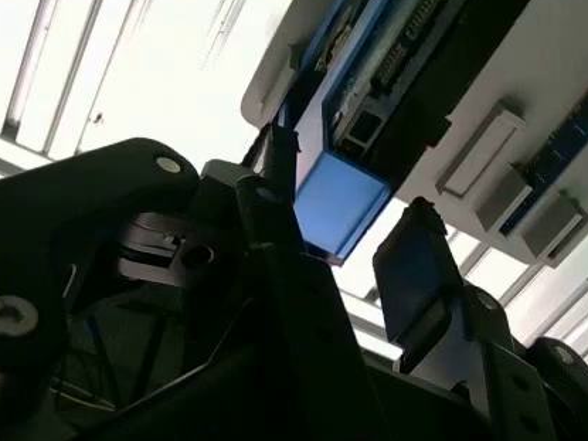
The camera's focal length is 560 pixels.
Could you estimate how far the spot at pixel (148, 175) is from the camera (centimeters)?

Estimated at 10 centimeters.

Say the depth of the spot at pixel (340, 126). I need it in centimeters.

That's 15 centimeters.

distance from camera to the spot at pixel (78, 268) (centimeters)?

Roughly 9 centimeters.

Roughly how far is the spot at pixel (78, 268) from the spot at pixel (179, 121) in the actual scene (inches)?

Around 9 inches.

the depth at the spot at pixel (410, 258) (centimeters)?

Depth: 14 centimeters.

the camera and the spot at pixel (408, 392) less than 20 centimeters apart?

yes

